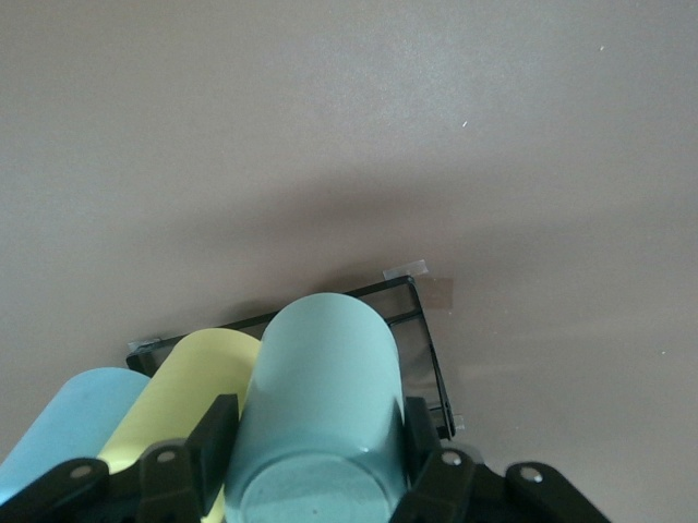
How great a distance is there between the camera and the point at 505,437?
0.332m

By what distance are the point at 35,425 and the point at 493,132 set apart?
296mm

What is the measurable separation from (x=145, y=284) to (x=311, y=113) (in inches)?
6.95

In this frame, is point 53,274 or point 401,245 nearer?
point 401,245

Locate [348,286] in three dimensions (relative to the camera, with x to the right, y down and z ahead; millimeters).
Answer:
(-2, 16, 305)

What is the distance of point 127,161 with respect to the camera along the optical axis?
290 millimetres

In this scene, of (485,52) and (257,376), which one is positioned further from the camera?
(485,52)

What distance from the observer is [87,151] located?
29.0cm

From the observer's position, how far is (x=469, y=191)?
28.1 cm

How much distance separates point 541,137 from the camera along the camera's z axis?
0.268 m

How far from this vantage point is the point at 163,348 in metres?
0.324

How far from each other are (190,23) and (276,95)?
0.224 ft

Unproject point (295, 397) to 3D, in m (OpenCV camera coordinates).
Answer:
(-0.019, 0.046, 0.143)

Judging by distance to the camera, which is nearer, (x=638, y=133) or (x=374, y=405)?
(x=374, y=405)

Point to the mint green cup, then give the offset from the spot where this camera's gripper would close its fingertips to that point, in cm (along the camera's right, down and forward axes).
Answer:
(323, 414), offset (0.2, -1.1, -2.8)

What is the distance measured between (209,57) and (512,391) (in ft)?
1.042

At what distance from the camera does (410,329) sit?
30.7cm

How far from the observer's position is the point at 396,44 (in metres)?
0.258
